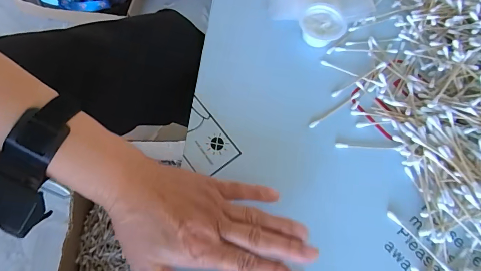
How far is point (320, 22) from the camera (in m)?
0.409
